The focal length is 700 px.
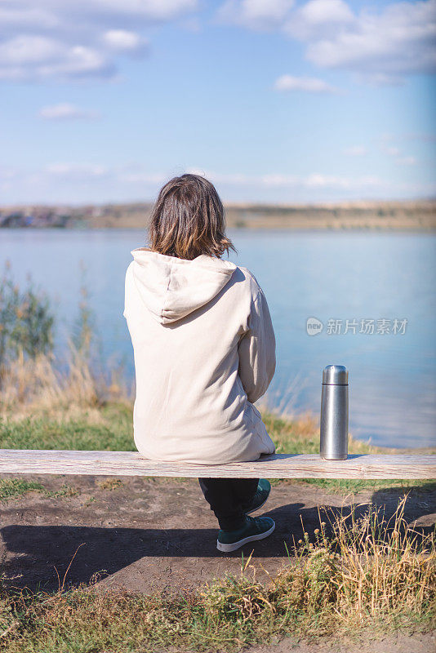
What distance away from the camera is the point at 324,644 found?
8.69ft

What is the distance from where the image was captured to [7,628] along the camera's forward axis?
2.76m

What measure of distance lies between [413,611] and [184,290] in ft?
5.10

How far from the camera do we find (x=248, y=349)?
2926 millimetres

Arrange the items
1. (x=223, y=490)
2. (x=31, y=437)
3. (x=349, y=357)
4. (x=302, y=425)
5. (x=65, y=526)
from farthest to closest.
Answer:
(x=349, y=357) → (x=302, y=425) → (x=31, y=437) → (x=65, y=526) → (x=223, y=490)

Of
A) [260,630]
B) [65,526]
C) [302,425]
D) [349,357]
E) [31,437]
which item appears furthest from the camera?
[349,357]

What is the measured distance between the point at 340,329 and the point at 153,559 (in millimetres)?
2162

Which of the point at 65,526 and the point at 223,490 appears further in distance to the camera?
the point at 65,526

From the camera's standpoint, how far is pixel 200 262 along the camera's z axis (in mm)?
2873

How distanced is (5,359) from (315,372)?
240 inches

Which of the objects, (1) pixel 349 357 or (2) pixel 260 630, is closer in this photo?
(2) pixel 260 630

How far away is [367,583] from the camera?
2.82 meters

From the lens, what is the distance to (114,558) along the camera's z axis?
3.59 metres

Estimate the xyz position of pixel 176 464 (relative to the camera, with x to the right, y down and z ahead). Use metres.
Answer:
(-0.17, 0.58, 2.96)

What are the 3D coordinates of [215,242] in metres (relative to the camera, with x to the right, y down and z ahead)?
(-0.01, -0.35, 2.94)

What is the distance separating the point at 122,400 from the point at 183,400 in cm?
459

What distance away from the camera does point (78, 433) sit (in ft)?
18.3

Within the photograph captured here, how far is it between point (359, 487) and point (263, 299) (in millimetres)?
2197

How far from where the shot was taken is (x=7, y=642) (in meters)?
2.71

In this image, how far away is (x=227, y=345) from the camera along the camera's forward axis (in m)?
2.86

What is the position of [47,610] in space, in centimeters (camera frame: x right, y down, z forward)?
(-70, 117, 288)

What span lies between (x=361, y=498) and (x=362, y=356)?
35.1ft

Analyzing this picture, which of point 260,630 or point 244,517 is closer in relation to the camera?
point 260,630
